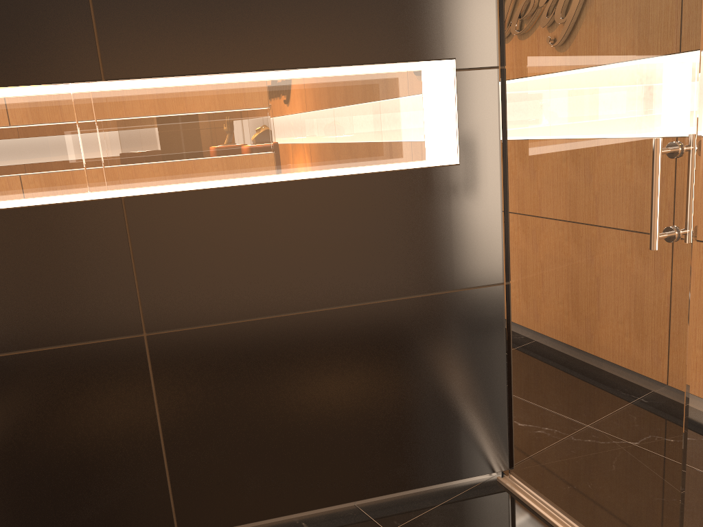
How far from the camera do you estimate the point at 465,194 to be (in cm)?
246

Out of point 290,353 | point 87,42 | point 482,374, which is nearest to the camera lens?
point 87,42

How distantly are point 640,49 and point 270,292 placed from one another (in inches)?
58.8

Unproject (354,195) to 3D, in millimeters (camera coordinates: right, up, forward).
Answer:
(12, 265, 2358)

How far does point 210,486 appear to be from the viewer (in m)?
2.47

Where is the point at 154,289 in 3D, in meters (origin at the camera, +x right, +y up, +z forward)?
(-0.73, -0.10, 2.26)

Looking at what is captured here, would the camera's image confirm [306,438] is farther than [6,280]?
Yes

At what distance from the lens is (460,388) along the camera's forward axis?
2.63 m

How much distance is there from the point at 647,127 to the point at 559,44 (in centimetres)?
47

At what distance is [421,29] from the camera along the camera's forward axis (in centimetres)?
229

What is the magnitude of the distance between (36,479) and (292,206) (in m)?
1.42

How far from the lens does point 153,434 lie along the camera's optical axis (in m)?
2.37

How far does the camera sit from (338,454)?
8.42 ft

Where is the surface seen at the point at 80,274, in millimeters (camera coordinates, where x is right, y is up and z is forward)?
(-976, -38, 2194)

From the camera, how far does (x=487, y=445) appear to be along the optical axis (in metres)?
2.72

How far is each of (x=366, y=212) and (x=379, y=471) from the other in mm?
1127

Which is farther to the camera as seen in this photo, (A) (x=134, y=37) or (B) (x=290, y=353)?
(B) (x=290, y=353)

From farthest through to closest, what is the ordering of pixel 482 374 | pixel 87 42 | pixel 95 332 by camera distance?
pixel 482 374
pixel 95 332
pixel 87 42

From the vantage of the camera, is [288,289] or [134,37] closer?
[134,37]

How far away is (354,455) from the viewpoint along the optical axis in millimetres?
2582

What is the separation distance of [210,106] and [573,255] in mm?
1402

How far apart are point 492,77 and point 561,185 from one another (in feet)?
1.77

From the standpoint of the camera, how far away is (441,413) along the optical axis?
2634 mm
